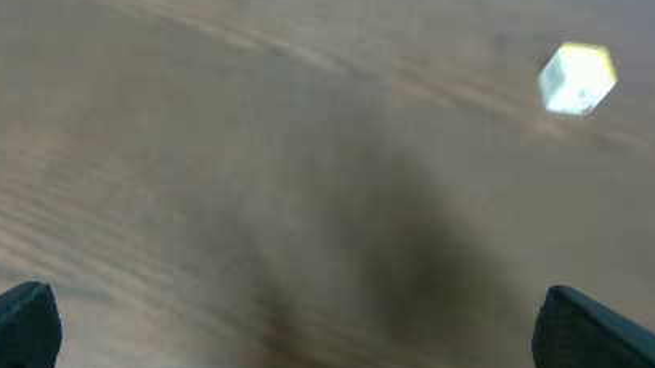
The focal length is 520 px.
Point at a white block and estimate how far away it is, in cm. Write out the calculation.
Location: (580, 77)
Endpoints: (573, 113), (582, 44)
Span in the image = sqrt((582 - 573)**2 + (113 - 44)**2) = 70 px
Real span ~ 4.5 cm
Depth = focal length * real span / span in the image = 520 * 4.5 / 70 = 33.4 cm
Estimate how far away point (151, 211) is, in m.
0.28
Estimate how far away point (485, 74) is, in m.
0.36
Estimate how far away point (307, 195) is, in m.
0.29
